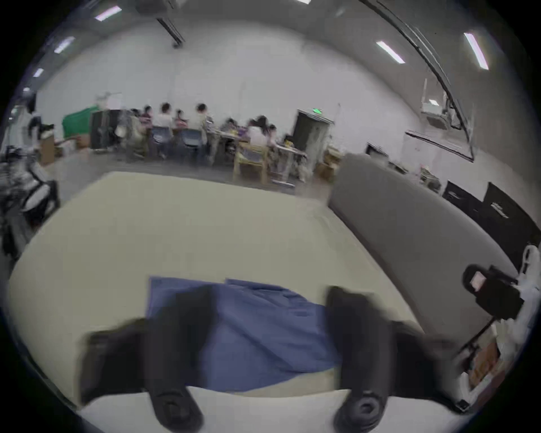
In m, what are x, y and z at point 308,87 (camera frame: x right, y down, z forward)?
(1.379, -4.751, 4.490)

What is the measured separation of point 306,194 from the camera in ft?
10.522

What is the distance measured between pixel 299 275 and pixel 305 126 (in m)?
6.839

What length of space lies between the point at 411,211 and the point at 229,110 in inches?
226.19

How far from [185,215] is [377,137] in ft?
28.024

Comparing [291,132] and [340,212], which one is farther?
[291,132]

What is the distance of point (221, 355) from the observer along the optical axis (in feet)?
0.915

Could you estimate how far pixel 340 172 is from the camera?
4.060 ft

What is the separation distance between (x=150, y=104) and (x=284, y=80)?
487.4 centimetres

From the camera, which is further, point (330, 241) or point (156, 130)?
point (156, 130)

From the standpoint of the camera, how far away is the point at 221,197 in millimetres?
998

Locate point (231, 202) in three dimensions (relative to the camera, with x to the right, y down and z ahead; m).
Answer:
(-0.240, -0.089, 0.963)

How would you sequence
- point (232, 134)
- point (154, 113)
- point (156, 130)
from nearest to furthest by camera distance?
point (156, 130), point (232, 134), point (154, 113)

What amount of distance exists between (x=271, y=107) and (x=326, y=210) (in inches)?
203.29

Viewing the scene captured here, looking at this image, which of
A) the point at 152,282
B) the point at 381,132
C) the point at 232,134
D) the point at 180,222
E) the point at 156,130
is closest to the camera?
the point at 152,282

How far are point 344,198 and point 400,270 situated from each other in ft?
2.290

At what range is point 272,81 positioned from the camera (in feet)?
13.902

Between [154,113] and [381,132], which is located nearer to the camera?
[154,113]

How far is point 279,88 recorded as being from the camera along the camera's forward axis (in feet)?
14.475

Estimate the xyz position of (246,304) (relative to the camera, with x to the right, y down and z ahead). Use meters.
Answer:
(-0.072, 0.259, 0.429)

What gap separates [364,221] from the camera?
94.2 centimetres

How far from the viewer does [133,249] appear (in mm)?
445

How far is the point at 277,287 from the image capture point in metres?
0.498
